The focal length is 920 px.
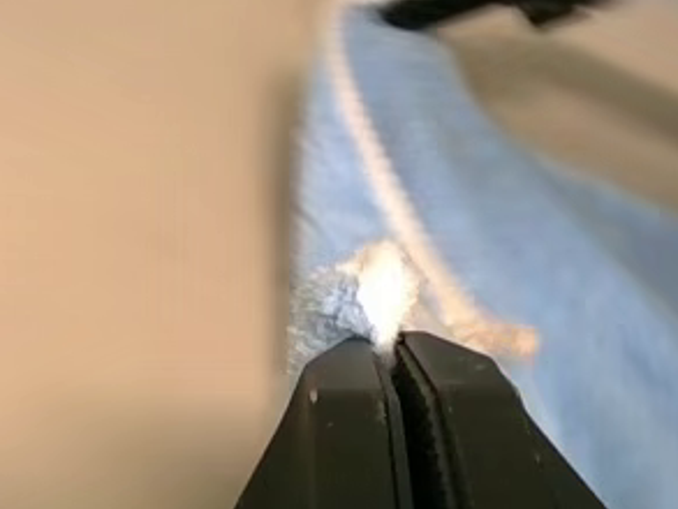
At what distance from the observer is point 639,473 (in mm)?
261

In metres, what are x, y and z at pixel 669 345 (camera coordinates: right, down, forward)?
(0.111, 0.031, 0.312)

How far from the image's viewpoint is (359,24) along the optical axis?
43.2cm

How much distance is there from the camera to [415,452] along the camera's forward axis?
0.076m

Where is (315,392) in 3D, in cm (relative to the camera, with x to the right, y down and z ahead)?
(-0.2, 1.2, 7.6)

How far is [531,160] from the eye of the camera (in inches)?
15.67

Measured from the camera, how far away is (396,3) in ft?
1.411

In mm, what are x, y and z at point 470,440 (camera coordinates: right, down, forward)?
(10, 15, 73)

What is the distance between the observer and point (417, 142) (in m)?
0.366

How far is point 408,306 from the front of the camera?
0.102 meters

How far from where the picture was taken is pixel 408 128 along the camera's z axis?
0.372m

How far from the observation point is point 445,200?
1.113 feet
